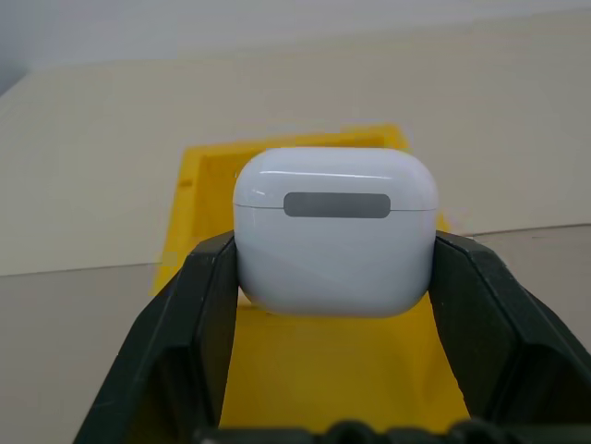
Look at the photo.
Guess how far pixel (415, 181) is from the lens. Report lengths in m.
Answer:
approx. 0.083 m
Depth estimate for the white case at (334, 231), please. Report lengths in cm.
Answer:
approx. 8.4 cm
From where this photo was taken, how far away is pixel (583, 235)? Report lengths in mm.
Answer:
approx. 221 mm
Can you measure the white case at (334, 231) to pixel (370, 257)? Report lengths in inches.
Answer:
approx. 0.4 in
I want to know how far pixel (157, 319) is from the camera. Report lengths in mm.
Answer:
approx. 64 mm
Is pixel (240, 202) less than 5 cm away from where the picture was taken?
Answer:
no
